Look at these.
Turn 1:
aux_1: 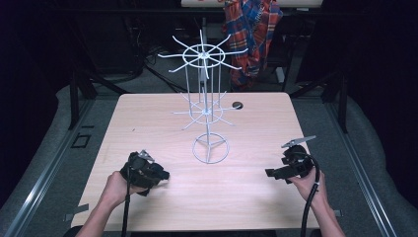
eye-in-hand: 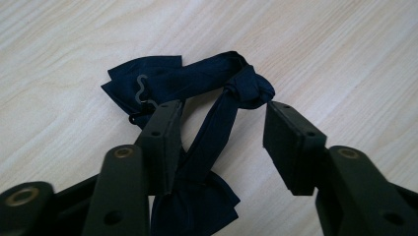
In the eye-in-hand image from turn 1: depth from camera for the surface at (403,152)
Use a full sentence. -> From where the picture was taken, the surface at (403,152) is about 146 millimetres away.
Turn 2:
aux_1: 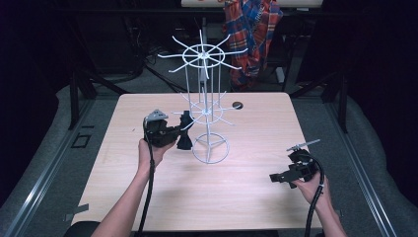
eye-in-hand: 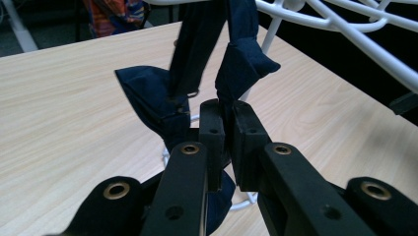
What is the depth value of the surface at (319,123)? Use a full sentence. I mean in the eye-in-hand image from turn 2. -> The scene depth at the surface at (319,123) is 363 millimetres.
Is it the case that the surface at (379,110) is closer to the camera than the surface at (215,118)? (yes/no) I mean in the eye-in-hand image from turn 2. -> no
